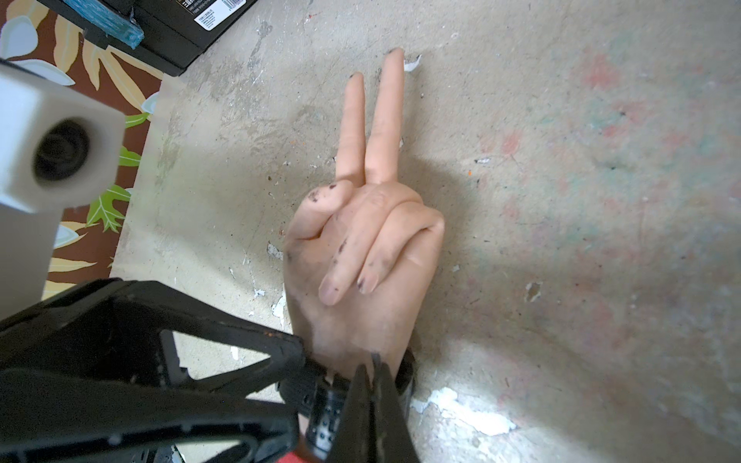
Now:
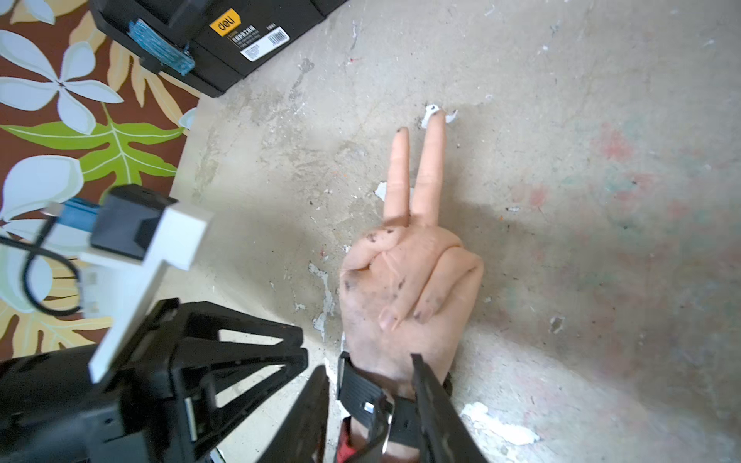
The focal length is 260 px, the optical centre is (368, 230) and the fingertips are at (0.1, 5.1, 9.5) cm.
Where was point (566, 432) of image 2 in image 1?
[546, 418]
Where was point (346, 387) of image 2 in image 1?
[288, 381]
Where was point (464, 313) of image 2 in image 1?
[422, 282]
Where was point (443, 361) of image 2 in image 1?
[396, 339]
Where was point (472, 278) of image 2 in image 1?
[430, 238]
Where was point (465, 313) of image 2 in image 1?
[423, 281]
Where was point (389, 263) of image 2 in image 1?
[339, 228]
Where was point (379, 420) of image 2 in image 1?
[316, 414]
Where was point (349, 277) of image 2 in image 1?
[292, 247]
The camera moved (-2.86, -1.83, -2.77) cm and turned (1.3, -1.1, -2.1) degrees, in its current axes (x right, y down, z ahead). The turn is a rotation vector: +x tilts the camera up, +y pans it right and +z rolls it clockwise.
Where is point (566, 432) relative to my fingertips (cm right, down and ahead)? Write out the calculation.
Match in image 1: (546, 418)
Lens distortion: small
Without the rotation = (546, 418) rotated by (-1.3, 1.1, 2.1) degrees = (549, 436)
Shift in x = 549 − 566 = -17 px
Pixels from centre = 549 − 368 = 181 px
Depth = (focal length × move right − pixels from centre × move ahead) ÷ shift = (260 × (-2.86) − 181 × (-2.77)) ÷ (-17) = (-743.6 − (-501.37)) ÷ (-17) = -242.23 ÷ (-17) = 14.2 cm
Right of the camera ≈ 10.8 cm
Down from the camera ≈ 10.3 cm
From the fingertips = (right, down, depth) − fingertips = (10.8, 10.3, 14.2) − (0.1, 5.1, 9.5) = (10.7, 5.2, 4.7) cm
Between the fingers? no
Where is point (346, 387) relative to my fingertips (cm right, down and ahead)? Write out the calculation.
Match in image 1: (288, 381)
Lens distortion: small
Without the rotation = (288, 381) rotated by (-1.3, 1.1, 2.1) degrees = (287, 385)
Shift in x = 287 − 346 = -59 px
Pixels from centre = 287 − 368 = -81 px
Depth = (focal length × move right − pixels from centre × move ahead) ÷ shift = (260 × (-2.86) − (-81) × (-2.77)) ÷ (-59) = (-743.6 − 224.37) ÷ (-59) = -967.97 ÷ (-59) = 16.4 cm
Right of the camera ≈ -1.4 cm
Down from the camera ≈ 9.2 cm
From the fingertips = (right, down, depth) − fingertips = (-1.4, 9.2, 16.4) − (0.1, 5.1, 9.5) = (-1.5, 4.1, 6.9) cm
Between the fingers? no
